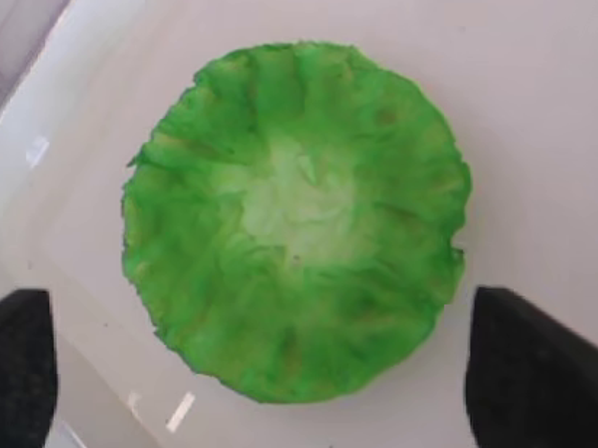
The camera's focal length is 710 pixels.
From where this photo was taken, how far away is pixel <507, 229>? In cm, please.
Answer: 22.9
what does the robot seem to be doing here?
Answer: The open gripper is over the green item, probably about to pick it up or having just let it go.
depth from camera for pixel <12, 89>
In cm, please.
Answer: 28.2
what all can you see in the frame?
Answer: A round, ruffled green piece that looks like toy lettuce, a pale surface under it, and two dark gripper fingers at the edges.
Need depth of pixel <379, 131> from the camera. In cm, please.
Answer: 22.5
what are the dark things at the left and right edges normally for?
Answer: They look like gripper fingers, used for grasping and holding objects.
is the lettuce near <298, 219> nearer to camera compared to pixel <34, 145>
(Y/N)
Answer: Y
